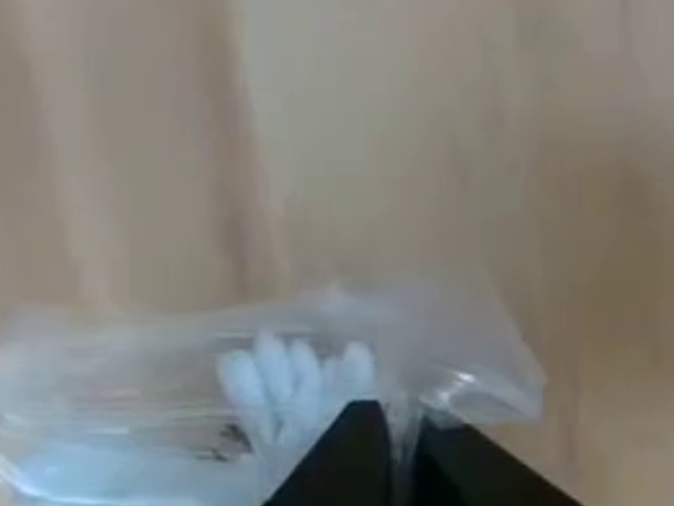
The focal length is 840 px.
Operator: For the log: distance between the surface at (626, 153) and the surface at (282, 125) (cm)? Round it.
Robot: Looks like 5 centimetres.
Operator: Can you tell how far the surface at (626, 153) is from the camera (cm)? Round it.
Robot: The depth is 11 centimetres.
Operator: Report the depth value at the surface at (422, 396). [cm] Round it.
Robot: 12 centimetres.
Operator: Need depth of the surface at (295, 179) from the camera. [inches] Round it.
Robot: It's about 5 inches away.
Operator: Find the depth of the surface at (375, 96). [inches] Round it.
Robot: Roughly 5 inches from the viewpoint.
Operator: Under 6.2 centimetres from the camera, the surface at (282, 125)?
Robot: No
